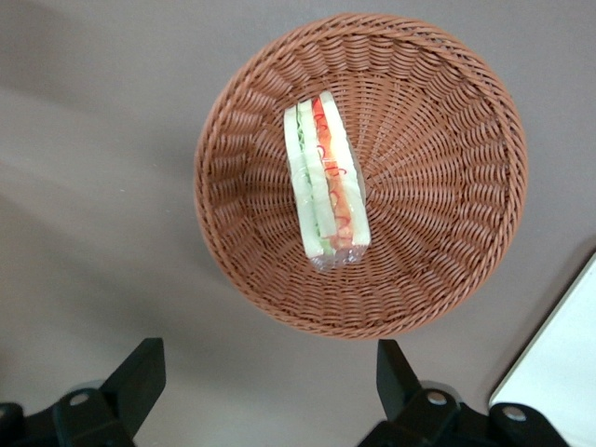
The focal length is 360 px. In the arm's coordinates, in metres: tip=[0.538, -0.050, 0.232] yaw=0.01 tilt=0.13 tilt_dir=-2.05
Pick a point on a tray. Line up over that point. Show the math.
Tray: pixel (559, 364)
Where the gripper would land: (299, 221)
Gap right in the image ≈ 0.302 m
Gap up in the image ≈ -0.178 m
Image right, in the arm's axes = (cos(yaw), sin(yaw)) = (cos(0.01), sin(0.01)) = (1.000, 0.010)
Image up, in the arm's axes = (-sin(yaw), cos(yaw)) = (-0.010, 1.000)
Move = gap right * image right + gap up * image up = 0.302 * (1.000, 0.010) + (-0.178) * (-0.010, 1.000) = (0.304, -0.175) m
New position = tip + move = (0.538, -0.050) + (0.304, -0.175) = (0.842, -0.225) m
Distance to move = sqrt(0.304^2 + (-0.175)^2) = 0.351 m
Lined up before the move (within 0.02 m)? 0.351 >= 0.02, so no
